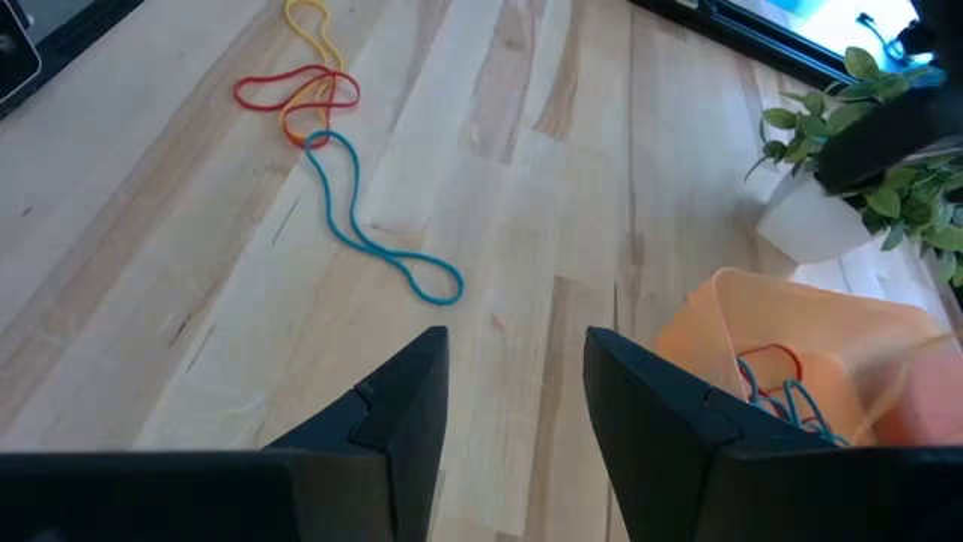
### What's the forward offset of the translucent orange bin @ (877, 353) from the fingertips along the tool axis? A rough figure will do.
The translucent orange bin @ (877, 353): 21 centimetres.

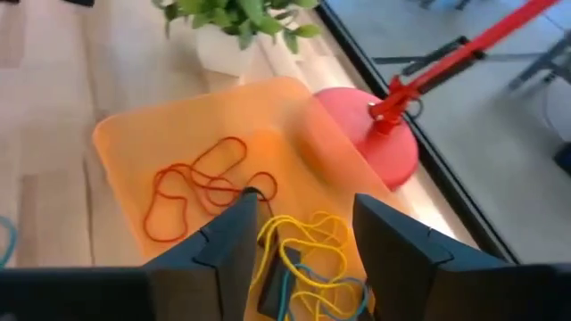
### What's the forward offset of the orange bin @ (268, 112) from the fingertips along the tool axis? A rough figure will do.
The orange bin @ (268, 112): 21 centimetres.

